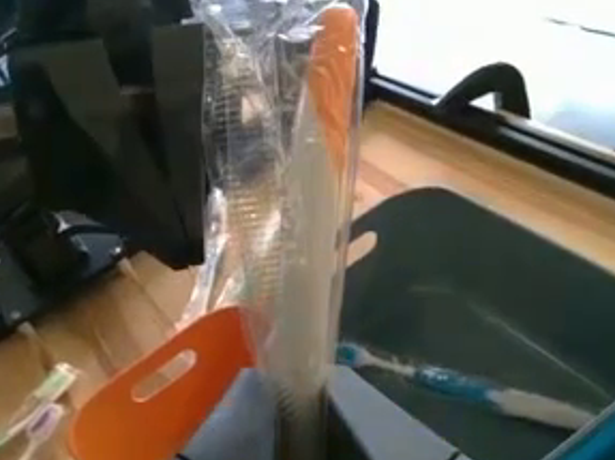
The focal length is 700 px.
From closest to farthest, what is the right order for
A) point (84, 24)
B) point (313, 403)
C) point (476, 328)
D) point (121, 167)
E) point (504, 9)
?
point (313, 403) < point (121, 167) < point (84, 24) < point (476, 328) < point (504, 9)

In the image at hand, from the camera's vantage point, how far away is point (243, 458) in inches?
2.82

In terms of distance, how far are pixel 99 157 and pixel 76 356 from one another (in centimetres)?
40.9

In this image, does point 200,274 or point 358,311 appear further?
point 200,274

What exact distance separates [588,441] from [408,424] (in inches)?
10.41

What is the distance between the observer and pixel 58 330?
1.967ft

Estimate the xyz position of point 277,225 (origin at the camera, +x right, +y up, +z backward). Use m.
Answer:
(-0.004, 0.000, -0.096)

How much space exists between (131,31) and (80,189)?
55mm

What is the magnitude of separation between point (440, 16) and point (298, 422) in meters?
2.831

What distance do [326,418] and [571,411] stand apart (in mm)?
337

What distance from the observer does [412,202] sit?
18.58 inches

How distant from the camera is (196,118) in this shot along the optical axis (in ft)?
0.672

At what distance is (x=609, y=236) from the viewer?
0.499m

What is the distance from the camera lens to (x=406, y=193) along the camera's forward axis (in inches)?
18.52

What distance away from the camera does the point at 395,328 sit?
0.482 meters

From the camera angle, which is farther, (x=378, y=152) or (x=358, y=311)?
(x=378, y=152)

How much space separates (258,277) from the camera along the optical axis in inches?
3.76

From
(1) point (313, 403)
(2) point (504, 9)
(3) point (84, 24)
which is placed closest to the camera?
(1) point (313, 403)

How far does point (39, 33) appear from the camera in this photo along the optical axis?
0.220 m

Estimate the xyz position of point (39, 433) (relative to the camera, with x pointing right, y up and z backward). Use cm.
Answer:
(-20.3, -15.4, -49.9)

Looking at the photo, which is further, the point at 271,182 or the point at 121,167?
the point at 121,167

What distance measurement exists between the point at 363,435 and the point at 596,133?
6.610 ft

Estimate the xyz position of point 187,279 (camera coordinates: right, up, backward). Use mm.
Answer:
(-106, -43, -600)
